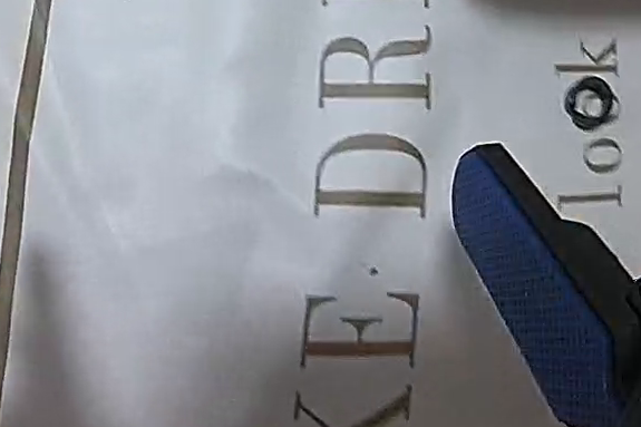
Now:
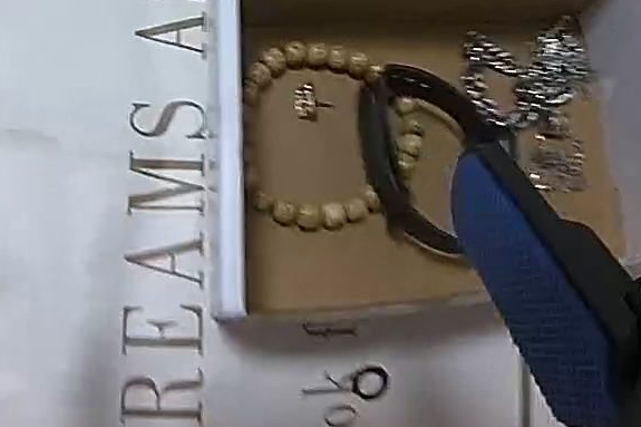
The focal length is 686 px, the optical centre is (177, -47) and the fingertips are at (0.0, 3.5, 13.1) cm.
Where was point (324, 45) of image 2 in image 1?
out of view
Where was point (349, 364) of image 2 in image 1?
[607, 33]
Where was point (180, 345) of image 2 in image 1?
out of view
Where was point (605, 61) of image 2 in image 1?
out of view
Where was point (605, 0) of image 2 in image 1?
out of view
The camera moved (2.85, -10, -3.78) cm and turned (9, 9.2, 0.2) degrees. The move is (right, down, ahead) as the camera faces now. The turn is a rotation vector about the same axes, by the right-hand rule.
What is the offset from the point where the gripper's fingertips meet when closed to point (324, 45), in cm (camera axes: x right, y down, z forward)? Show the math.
Same point in image 1: out of view, so can't triangulate
Depth ≈ 26.3 cm
Right of the camera ≈ 5.8 cm
Down from the camera ≈ 3.6 cm
Offset = (right, down, depth) − fingertips = (5.8, 3.6, 26.3) − (0.0, 3.5, 13.1) = (5.8, 0.1, 13.2) cm
Between the fingers? no
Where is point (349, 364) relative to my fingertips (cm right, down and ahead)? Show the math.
Same point in image 1: (607, 33)
Lens distortion: too large to triangulate
Depth ≈ 20.8 cm
Right of the camera ≈ 6.2 cm
Down from the camera ≈ 14.7 cm
Offset = (right, down, depth) − fingertips = (6.2, 14.7, 20.8) − (0.0, 3.5, 13.1) = (6.2, 11.2, 7.7) cm
Between the fingers? no
